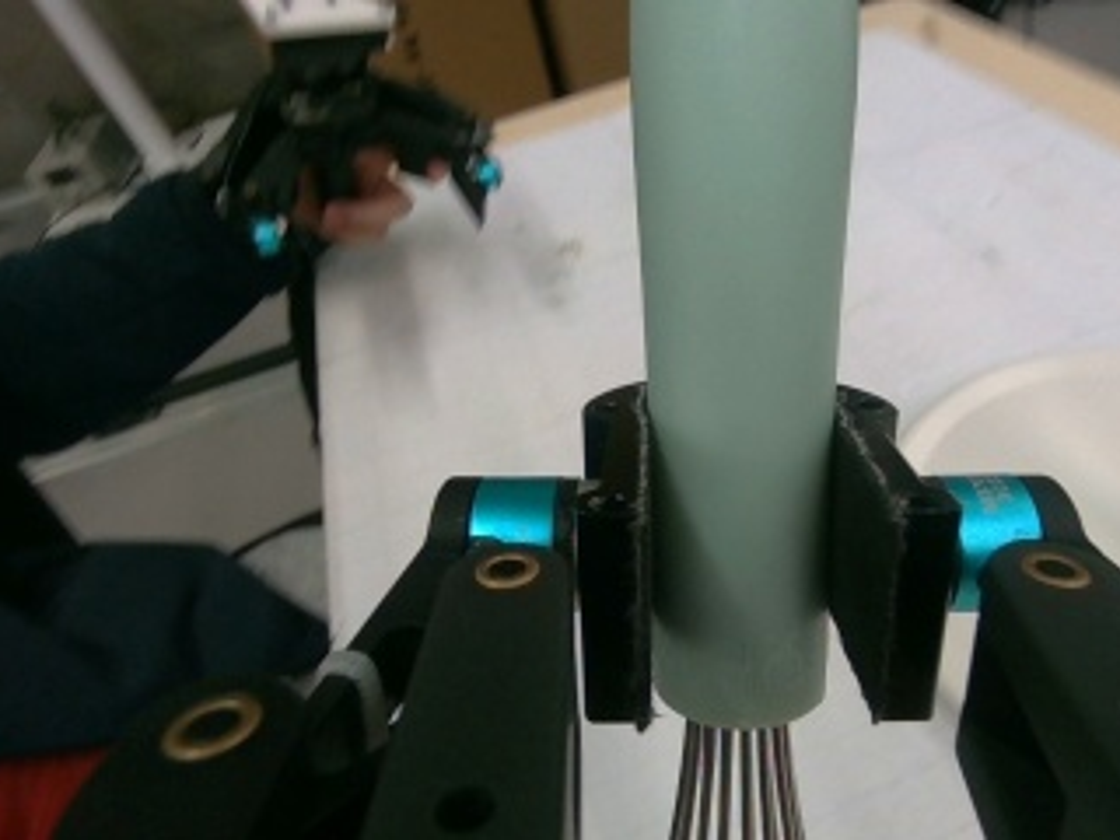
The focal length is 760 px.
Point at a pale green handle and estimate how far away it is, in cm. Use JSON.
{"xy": [743, 61], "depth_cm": 7.2}
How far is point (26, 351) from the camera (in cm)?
45.2
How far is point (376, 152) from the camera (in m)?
0.440
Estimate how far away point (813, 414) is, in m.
0.081
